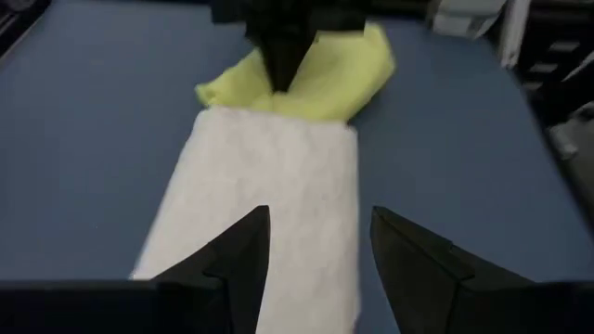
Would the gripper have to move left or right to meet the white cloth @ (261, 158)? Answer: Left
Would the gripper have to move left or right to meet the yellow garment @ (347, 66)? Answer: Right
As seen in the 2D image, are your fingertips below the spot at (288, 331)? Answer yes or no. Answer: No
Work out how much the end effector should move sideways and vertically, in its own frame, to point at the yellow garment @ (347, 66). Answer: 4.5 centimetres to the right; 5.0 centimetres up
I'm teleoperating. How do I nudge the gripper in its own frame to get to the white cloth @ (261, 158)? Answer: 4.3 centimetres to the left; 2.2 centimetres down; 14.6 centimetres forward
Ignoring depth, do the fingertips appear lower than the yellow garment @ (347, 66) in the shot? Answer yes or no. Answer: Yes
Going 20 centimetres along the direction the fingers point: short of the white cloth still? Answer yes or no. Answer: No
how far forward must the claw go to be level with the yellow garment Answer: Roughly 27.6 centimetres
